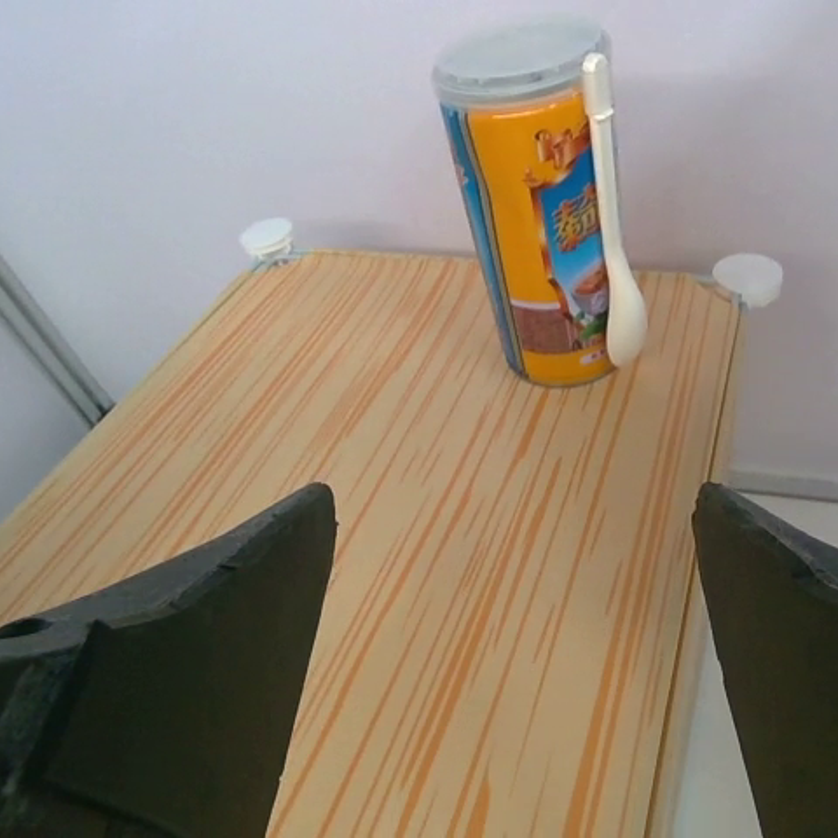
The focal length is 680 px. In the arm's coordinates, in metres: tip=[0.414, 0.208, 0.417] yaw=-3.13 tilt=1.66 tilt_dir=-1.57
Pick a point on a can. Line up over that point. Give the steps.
Can: at (507, 82)
Spot straight below the gripper: (551, 682)
Error right in the image ~ 0.002 m
Error up in the image ~ 0.153 m
Image right, in the arm's axes = (cos(yaw), sin(yaw)) = (cos(-3.13), sin(-3.13)) = (-1.000, -0.012)
Image up, in the arm's axes = (-sin(yaw), cos(yaw)) = (0.012, -1.000)
Move = error right * image right + error up * image up = 0.002 * (-1.000, -0.012) + 0.153 * (0.012, -1.000) = (0.000, -0.153) m
Goal = tip + move = (0.414, 0.208) + (0.000, -0.153) = (0.414, 0.055) m
Length of the move = sqrt(0.000**2 + (-0.153)**2) = 0.153 m
Lined up before moving (within 0.02 m)? 0.153 >= 0.02, so no
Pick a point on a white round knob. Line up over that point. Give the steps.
White round knob: at (748, 274)
Spot straight below the gripper: (551, 682)
Error right in the image ~ 0.113 m
Error up in the image ~ 0.213 m
Image right, in the arm's axes = (cos(yaw), sin(yaw)) = (cos(-3.13), sin(-3.13)) = (-1.000, -0.012)
Image up, in the arm's axes = (-sin(yaw), cos(yaw)) = (0.012, -1.000)
Move = error right * image right + error up * image up = 0.113 * (-1.000, -0.012) + 0.213 * (0.012, -1.000) = (-0.110, -0.214) m
Goal = tip + move = (0.414, 0.208) + (-0.110, -0.214) = (0.304, -0.006) m
Length of the move = sqrt((-0.110)**2 + (-0.214)**2) = 0.241 m
Lined up before moving (within 0.02 m)? 0.241 >= 0.02, so no
